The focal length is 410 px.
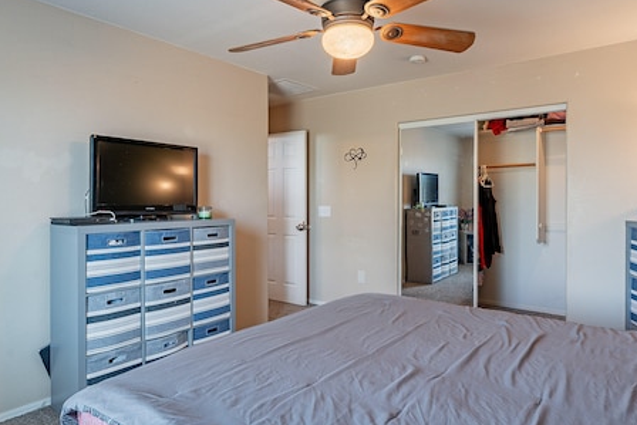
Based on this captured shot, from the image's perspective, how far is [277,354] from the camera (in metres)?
1.54

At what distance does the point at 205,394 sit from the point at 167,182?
203 cm

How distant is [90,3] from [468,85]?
10.5 feet

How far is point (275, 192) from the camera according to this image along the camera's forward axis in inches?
204

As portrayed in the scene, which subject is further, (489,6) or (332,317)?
(489,6)

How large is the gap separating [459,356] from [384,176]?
3.11 metres

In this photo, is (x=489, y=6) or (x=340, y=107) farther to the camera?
(x=340, y=107)

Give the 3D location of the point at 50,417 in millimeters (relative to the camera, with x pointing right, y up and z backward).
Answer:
(-1582, -1204, -2471)

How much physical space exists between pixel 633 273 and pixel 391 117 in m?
2.51

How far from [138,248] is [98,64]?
1325 mm

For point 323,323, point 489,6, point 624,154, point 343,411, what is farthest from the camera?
point 624,154

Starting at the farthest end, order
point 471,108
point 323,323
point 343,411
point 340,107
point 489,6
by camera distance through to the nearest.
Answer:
point 340,107 → point 471,108 → point 489,6 → point 323,323 → point 343,411

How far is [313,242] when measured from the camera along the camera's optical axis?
198 inches

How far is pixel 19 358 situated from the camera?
2.47 meters

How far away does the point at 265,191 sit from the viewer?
13.4 feet

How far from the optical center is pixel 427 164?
4.48 m

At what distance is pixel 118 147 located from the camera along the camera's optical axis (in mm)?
2680

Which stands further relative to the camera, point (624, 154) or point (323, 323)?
point (624, 154)

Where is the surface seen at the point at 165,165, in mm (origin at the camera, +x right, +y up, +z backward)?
(-1100, 340, -2952)

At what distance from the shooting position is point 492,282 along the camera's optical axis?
4750mm

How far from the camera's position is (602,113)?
335 cm

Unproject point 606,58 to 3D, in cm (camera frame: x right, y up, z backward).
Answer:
(230, 123, -330)

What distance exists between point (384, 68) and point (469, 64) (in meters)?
0.77
